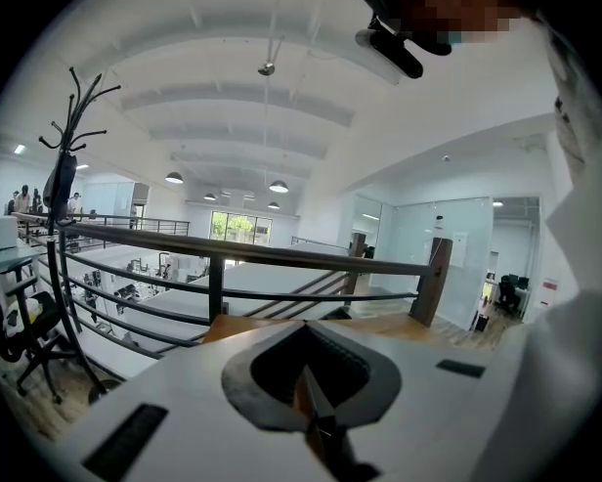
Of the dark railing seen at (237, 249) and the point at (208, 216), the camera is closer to the dark railing seen at (237, 249).
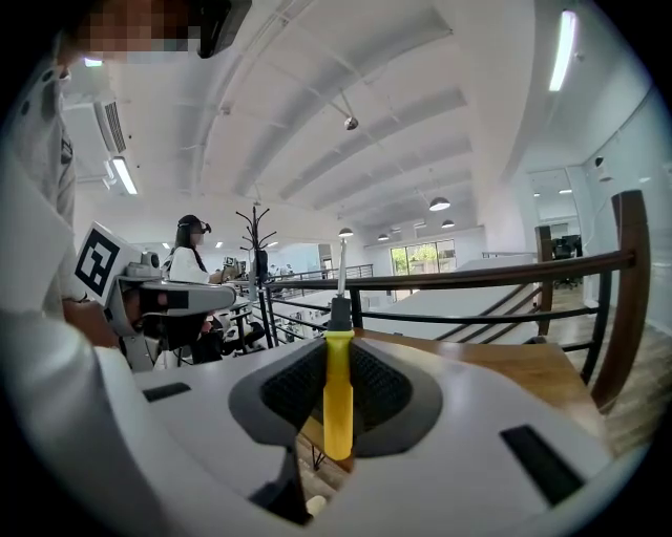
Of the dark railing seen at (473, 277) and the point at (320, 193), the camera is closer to the dark railing seen at (473, 277).
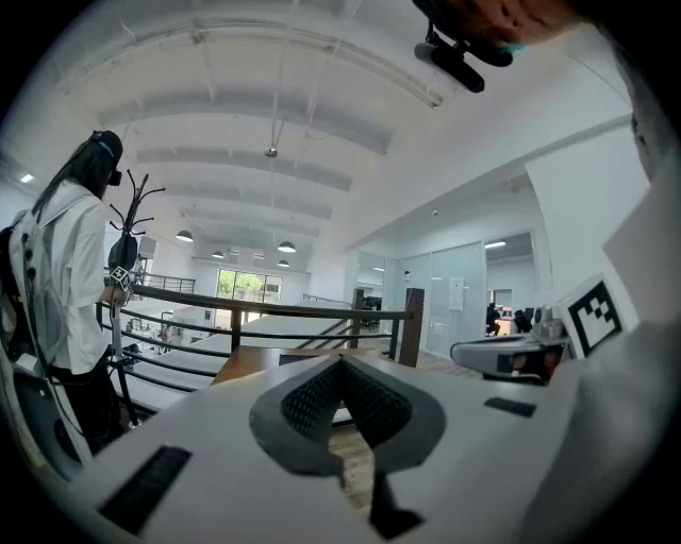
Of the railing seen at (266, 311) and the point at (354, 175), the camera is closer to the railing seen at (266, 311).
